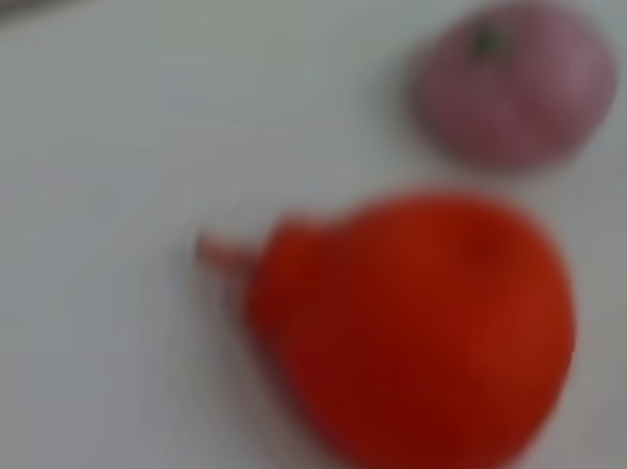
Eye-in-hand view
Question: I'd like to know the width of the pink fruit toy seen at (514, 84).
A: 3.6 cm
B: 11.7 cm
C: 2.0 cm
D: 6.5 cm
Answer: D

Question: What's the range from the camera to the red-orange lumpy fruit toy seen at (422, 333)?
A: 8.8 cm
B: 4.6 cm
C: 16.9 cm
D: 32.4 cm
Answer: D

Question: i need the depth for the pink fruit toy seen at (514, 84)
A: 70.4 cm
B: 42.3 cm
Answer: B

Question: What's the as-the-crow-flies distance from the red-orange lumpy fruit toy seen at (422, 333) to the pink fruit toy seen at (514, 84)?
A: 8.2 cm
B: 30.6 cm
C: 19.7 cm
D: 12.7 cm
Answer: D

